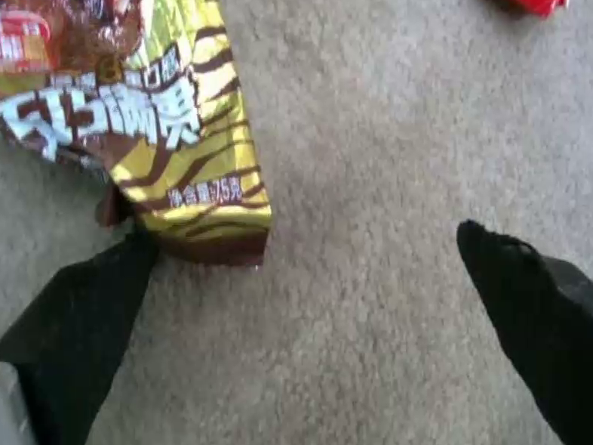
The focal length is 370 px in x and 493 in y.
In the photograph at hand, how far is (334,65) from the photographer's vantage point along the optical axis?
151 mm

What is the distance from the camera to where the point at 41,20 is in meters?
0.09

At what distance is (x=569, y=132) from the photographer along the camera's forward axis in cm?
24.4

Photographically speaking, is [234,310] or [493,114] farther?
[493,114]

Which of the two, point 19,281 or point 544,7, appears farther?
point 544,7

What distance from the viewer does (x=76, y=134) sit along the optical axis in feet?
0.31

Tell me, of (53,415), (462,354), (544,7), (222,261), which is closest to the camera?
(53,415)

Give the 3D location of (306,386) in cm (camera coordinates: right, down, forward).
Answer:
(0.4, 4.5, 13.4)

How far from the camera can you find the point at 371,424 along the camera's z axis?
147 millimetres

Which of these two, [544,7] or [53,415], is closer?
[53,415]

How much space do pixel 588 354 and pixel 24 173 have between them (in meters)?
0.14

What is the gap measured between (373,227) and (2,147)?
0.418 ft

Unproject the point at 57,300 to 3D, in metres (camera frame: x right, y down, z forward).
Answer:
(-0.053, 0.013, 0.079)

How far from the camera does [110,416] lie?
104 mm

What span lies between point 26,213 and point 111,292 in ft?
0.10

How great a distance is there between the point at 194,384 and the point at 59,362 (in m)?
0.05

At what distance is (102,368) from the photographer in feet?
0.28

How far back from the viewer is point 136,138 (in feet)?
0.33

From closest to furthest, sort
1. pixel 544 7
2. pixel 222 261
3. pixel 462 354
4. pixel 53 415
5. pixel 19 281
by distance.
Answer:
pixel 53 415
pixel 19 281
pixel 222 261
pixel 462 354
pixel 544 7

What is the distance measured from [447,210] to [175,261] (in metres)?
0.13

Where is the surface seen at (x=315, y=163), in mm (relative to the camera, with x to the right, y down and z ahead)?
(7, -17, 143)

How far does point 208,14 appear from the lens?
0.10m

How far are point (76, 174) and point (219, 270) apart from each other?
0.05 m
